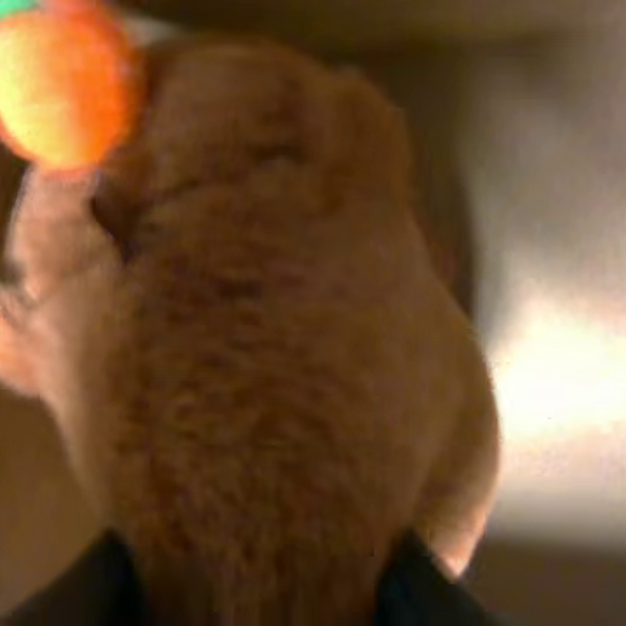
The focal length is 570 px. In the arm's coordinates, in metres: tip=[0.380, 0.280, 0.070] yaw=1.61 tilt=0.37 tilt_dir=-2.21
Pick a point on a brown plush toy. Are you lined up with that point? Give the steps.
Brown plush toy: at (263, 350)
Going straight down, the gripper lands at: (332, 379)
Error right in the picture ≈ 0.006 m (as if seen from straight overhead; perspective puts the point's pixel left of the landing spot)
Error up in the picture ≈ 0.034 m
Picture right, in the arm's axes = (cos(yaw), sin(yaw)) = (cos(1.61), sin(1.61)) = (-0.039, 0.999)
Picture up, in the arm's axes = (-sin(yaw), cos(yaw)) = (-0.999, -0.039)
Move = error right · picture right + error up · picture up = 0.006 · (-0.039, 0.999) + 0.034 · (-0.999, -0.039) = (-0.034, 0.005) m
New position = tip + move = (0.380, 0.280) + (-0.034, 0.005) = (0.346, 0.285) m
Distance to move = √((-0.034)² + 0.005²) = 0.034 m
Lined up (within 0.02 m)? 0.034 ≥ 0.02, so no
